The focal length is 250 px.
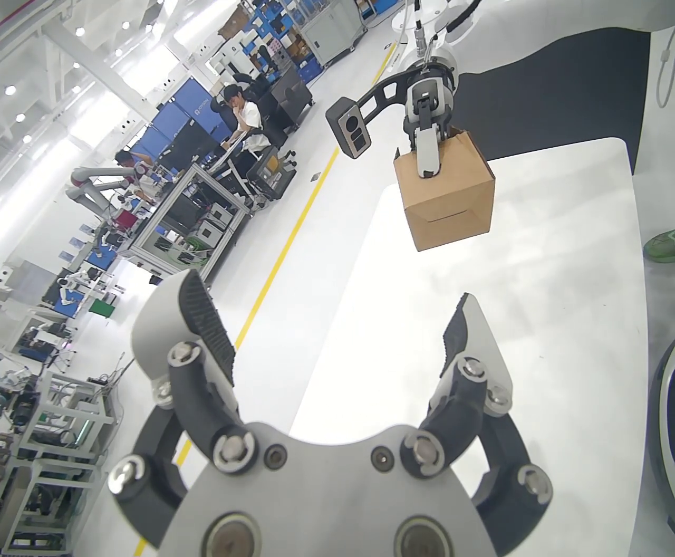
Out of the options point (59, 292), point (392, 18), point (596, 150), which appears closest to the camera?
point (596, 150)

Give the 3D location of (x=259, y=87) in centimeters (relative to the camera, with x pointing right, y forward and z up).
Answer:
(-109.4, 380.8, 303.1)

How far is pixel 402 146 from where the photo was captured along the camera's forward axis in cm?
211.5

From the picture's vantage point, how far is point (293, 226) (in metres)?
2.54

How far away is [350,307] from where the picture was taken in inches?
27.48

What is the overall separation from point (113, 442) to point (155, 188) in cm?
299.4

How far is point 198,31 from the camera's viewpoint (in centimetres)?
585.7

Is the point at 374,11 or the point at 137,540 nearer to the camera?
the point at 137,540

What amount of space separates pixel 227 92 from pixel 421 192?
11.853 feet

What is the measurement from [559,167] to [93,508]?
419.7cm

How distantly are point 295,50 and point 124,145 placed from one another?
16.590ft

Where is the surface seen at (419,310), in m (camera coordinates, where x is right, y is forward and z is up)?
(0.206, 0.572, -0.066)

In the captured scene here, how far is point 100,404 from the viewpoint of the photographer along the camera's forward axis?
2.90m

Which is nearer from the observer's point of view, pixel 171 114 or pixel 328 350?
pixel 328 350

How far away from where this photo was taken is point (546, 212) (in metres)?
0.50

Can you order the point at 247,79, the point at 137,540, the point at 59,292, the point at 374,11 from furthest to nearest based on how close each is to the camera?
the point at 59,292 → the point at 374,11 → the point at 247,79 → the point at 137,540

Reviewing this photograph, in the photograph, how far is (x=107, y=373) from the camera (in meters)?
3.80

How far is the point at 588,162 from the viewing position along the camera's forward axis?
0.49 meters

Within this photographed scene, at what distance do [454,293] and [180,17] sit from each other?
30.080 ft

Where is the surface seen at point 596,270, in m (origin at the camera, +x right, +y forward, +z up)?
(0.458, 0.401, 0.020)

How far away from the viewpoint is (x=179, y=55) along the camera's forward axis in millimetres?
5914

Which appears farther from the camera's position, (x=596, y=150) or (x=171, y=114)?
(x=171, y=114)

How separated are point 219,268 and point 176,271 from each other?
53.1 centimetres
